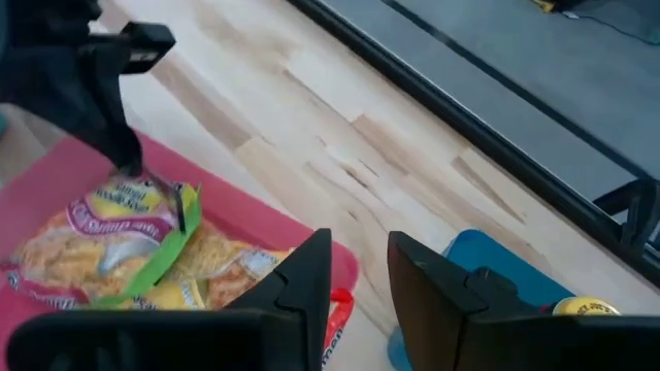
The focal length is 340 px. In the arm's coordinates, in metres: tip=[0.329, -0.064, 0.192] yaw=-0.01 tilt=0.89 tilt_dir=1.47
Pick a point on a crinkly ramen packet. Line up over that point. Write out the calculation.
Crinkly ramen packet: at (104, 248)
Spot straight below the gripper: (313, 330)
Gap right in the image ~ -0.147 m
Gap up in the image ~ 0.037 m
Image right, in the arm's axes = (cos(yaw), sin(yaw)) = (cos(-0.01), sin(-0.01)) = (1.000, -0.010)
Image up, in the arm's axes = (-sin(yaw), cos(yaw)) = (0.010, 1.000)
Move = gap right * image right + gap up * image up = -0.147 * (1.000, -0.010) + 0.037 * (0.010, 1.000) = (-0.147, 0.038) m
Target = tip + move = (0.329, -0.064) + (-0.147, 0.038) = (0.182, -0.026) m
Distance to move = sqrt((-0.147)**2 + 0.038**2) = 0.152 m
Lined up already (within 0.02 m)? 0.152 >= 0.02, so no
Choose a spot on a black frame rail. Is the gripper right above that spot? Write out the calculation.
Black frame rail: at (624, 238)
Spot straight below the gripper: (313, 330)
Gap right in the image ~ 0.329 m
Gap up in the image ~ 0.095 m
Image right, in the arm's axes = (cos(yaw), sin(yaw)) = (cos(-0.01), sin(-0.01)) = (1.000, -0.010)
Image up, in the arm's axes = (-sin(yaw), cos(yaw)) = (0.010, 1.000)
Move = gap right * image right + gap up * image up = 0.329 * (1.000, -0.010) + 0.095 * (0.010, 1.000) = (0.330, 0.092) m
Target = tip + move = (0.329, -0.064) + (0.330, 0.092) = (0.659, 0.028) m
Distance to move = sqrt(0.330**2 + 0.092**2) = 0.343 m
Lined up (within 0.02 m)? 0.343 >= 0.02, so no
